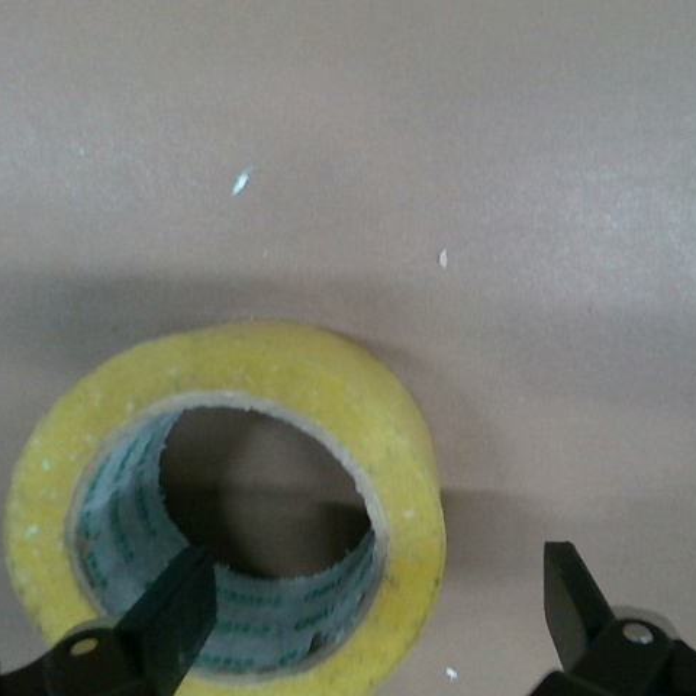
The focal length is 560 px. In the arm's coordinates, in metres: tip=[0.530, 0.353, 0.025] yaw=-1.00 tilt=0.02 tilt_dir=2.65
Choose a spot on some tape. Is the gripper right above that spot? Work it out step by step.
Tape: pixel (89, 528)
Going straight down, the gripper lands at: (379, 554)
Gap right in the picture ≈ -0.074 m
Gap up in the picture ≈ 0.016 m
Picture right, in the arm's axes = (cos(yaw), sin(yaw)) = (cos(-1.00), sin(-1.00)) = (0.540, -0.841)
Picture up, in the arm's axes = (-sin(yaw), cos(yaw)) = (0.841, 0.540)
Move = gap right × picture right + gap up × picture up = -0.074 × (0.540, -0.841) + 0.016 × (0.841, 0.540) = (-0.027, 0.071) m
Target = tip + move = (0.530, 0.353) + (-0.027, 0.071) = (0.503, 0.424) m
Distance to move = √((-0.027)² + 0.071²) = 0.076 m
Lined up (within 0.02 m)? 0.076 ≥ 0.02, so no
